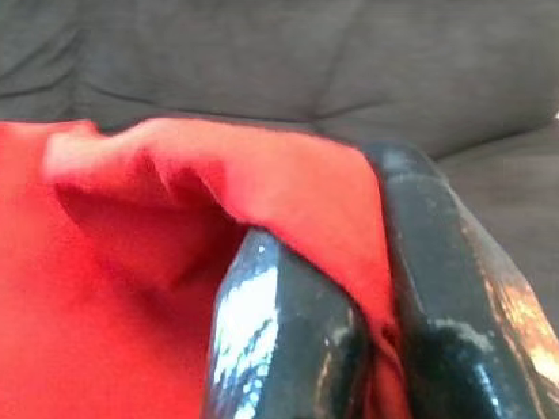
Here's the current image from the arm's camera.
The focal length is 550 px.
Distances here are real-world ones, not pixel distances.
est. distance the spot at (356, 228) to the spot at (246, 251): 1.3 cm
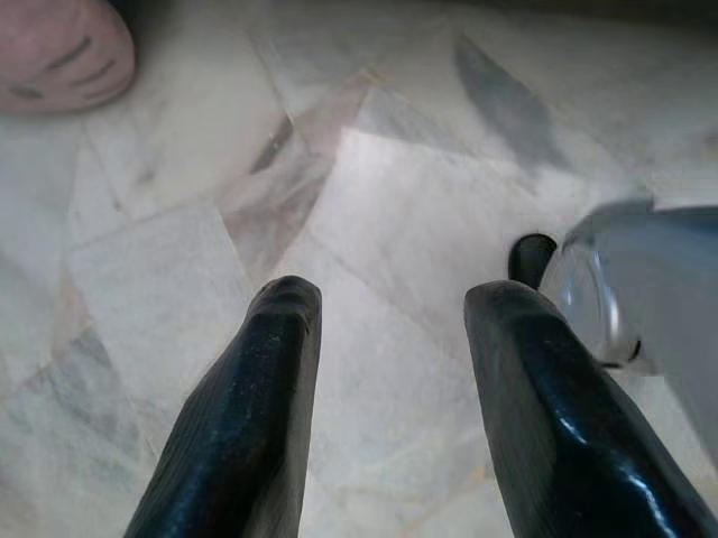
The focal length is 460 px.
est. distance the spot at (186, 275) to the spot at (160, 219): 9.9 cm
